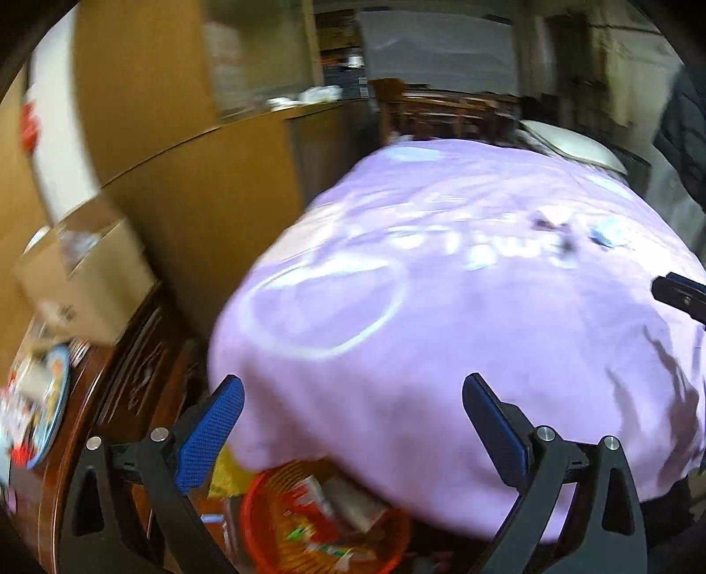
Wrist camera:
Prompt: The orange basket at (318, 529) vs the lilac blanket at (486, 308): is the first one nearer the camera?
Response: No

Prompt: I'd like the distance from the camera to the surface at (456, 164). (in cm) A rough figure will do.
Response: It's roughly 52 cm from the lens.

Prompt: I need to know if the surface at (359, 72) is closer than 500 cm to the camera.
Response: Yes

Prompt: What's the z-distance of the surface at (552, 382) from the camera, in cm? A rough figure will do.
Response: Approximately 16 cm.

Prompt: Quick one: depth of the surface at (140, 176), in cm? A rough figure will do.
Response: About 39 cm.

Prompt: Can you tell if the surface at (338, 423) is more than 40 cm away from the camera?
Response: No

